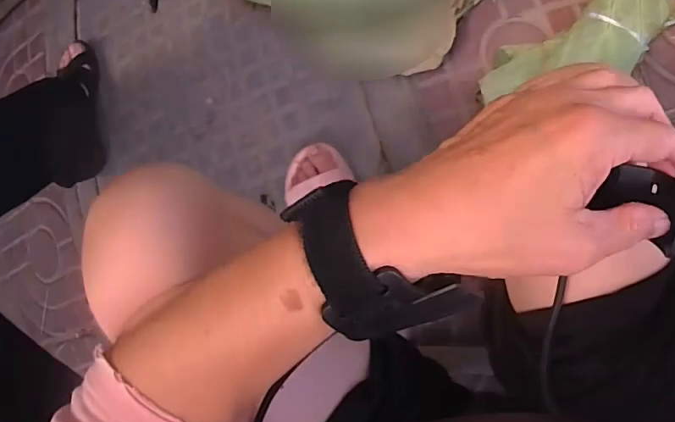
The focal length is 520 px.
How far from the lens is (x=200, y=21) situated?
0.829 meters

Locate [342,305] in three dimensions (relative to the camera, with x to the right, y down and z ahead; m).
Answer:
(0.001, 0.035, 0.195)

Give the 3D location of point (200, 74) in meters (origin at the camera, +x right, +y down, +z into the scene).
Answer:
(-0.239, -0.214, 0.830)

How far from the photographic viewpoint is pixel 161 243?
0.871 ft

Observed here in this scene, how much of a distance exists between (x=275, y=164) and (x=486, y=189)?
2.011ft

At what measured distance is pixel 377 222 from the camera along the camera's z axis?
19.2 centimetres

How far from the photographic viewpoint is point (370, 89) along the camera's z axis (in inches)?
28.45

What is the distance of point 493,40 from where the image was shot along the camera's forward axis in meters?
0.674

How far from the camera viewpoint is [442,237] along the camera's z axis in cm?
18.6

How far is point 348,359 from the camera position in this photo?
388mm

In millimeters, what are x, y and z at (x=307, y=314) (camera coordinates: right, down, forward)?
(-13, 39, 198)

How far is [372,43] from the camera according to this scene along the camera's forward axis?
2.262 ft

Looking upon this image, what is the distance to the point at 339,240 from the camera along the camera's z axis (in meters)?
0.191
